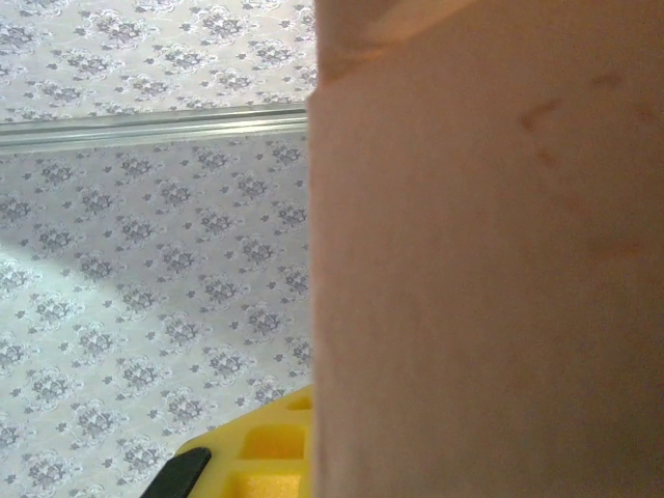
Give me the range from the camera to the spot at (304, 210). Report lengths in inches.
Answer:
approximately 27.6 inches
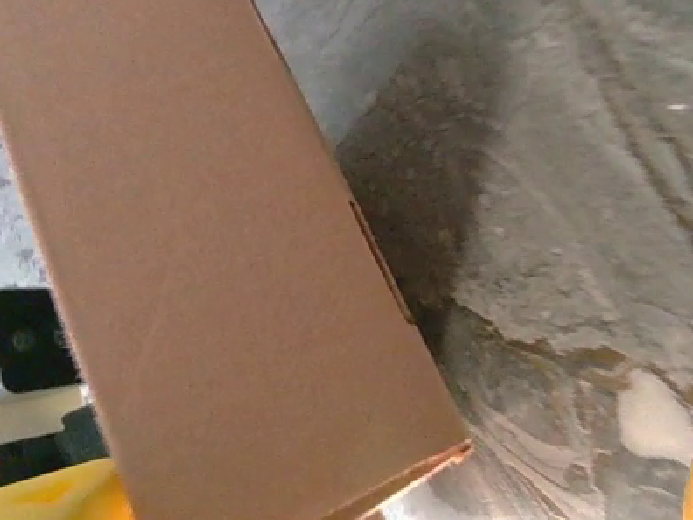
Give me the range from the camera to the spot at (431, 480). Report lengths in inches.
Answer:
approximately 8.6 inches
